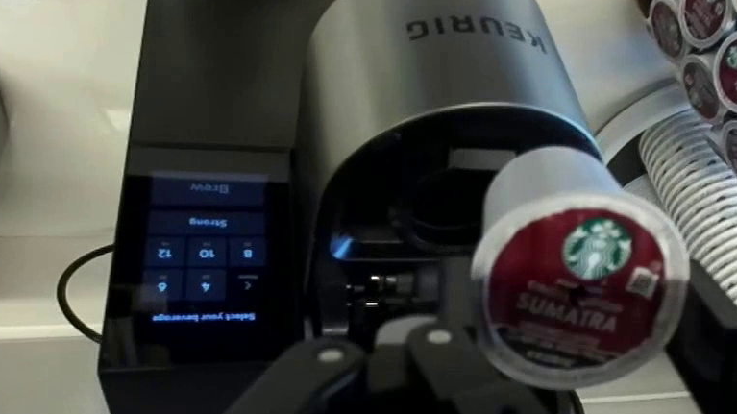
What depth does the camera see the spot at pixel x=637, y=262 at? about 0.141 m
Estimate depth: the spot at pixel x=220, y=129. about 0.383 m
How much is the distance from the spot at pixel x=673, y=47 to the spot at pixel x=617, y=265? about 0.414 m
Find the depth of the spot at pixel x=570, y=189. about 0.139 m
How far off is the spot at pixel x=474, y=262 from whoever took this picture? about 0.147 m
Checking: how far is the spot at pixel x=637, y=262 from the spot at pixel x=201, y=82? about 0.311 m
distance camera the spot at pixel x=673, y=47 about 0.496 m
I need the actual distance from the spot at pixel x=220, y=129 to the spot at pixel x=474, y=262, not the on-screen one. about 0.262 m
